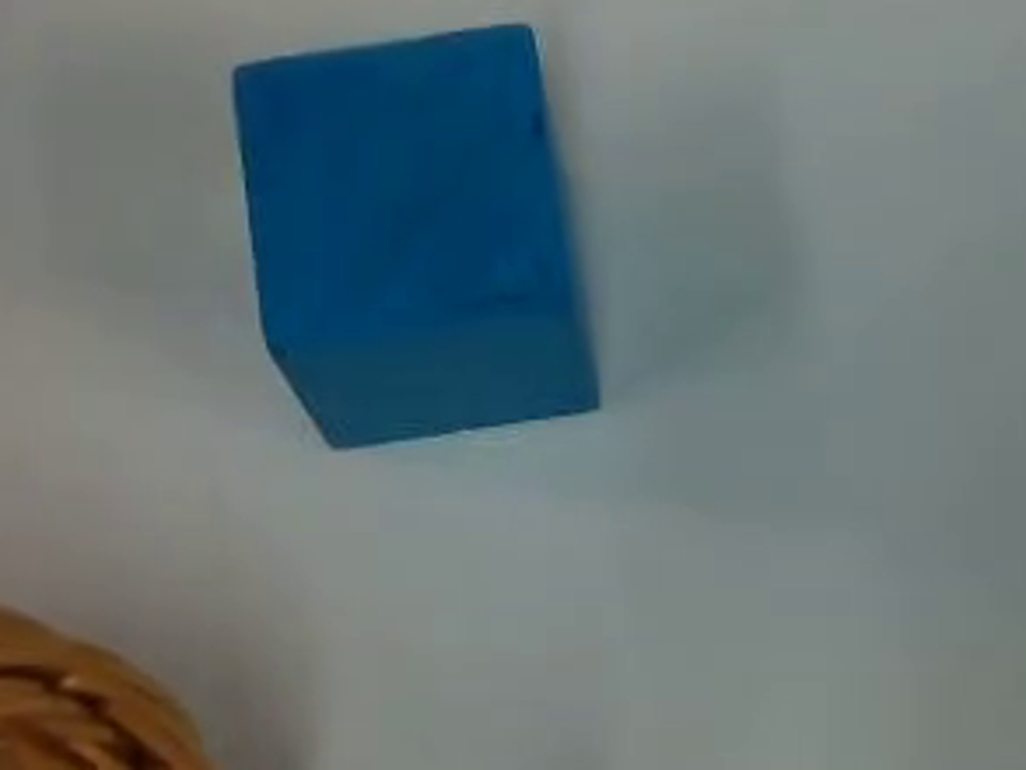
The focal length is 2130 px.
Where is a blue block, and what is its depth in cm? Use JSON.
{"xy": [407, 218], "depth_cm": 34.1}
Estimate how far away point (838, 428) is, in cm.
38.2
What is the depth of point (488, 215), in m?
0.342
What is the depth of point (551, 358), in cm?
35.8
